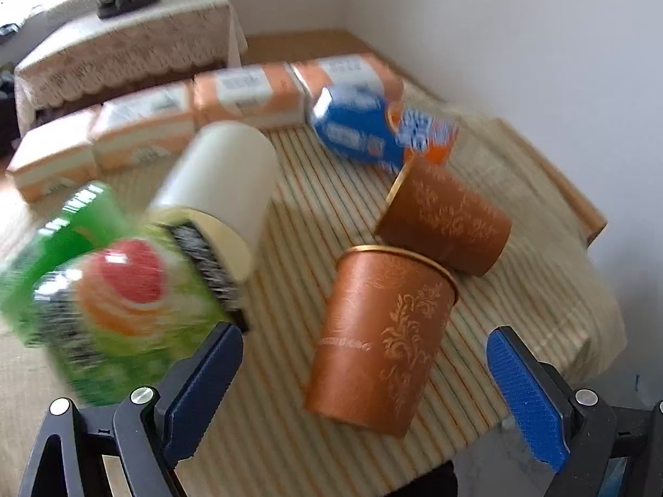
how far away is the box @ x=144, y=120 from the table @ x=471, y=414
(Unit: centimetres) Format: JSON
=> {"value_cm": 35.9}
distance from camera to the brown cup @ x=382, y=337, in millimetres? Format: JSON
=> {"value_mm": 142}
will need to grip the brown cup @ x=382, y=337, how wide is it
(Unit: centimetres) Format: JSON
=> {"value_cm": 5.7}
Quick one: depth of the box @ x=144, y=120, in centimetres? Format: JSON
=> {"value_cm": 25.2}
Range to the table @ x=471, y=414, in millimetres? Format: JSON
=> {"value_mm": 176}
